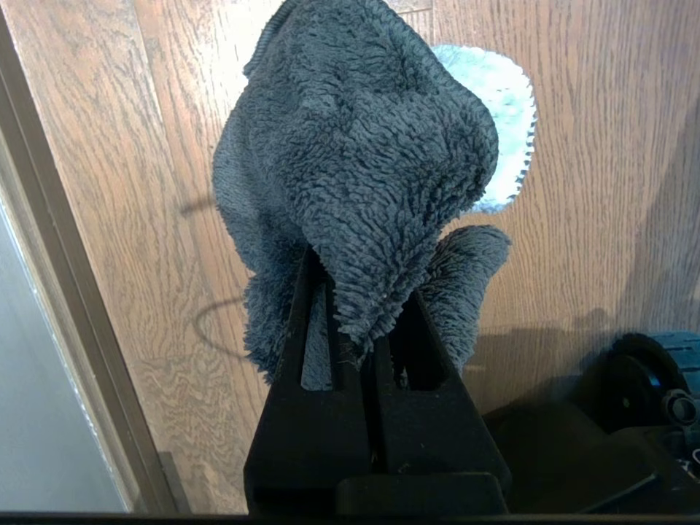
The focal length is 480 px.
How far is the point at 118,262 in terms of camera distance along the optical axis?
49.2 centimetres

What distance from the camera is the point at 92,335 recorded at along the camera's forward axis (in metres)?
0.482

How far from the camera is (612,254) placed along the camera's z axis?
523 millimetres

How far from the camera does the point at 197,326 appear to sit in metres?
0.530

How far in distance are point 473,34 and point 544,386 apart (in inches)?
15.84

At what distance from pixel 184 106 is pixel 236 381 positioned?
0.319 m

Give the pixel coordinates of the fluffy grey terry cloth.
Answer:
[345, 168]

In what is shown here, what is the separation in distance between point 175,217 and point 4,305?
0.172 m

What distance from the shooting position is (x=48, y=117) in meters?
0.428

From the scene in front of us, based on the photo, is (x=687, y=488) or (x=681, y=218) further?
(x=681, y=218)

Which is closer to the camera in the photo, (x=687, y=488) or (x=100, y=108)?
(x=687, y=488)

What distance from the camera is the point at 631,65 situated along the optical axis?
0.447 m

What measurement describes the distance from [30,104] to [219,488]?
1.694ft

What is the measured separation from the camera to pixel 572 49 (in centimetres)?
43.7

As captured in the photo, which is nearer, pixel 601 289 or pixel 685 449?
pixel 685 449

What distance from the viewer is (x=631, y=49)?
440 mm

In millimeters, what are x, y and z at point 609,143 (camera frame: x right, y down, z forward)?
(245, -113, 475)

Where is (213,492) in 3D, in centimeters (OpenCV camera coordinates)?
(-18.8, 31.6, 63.2)
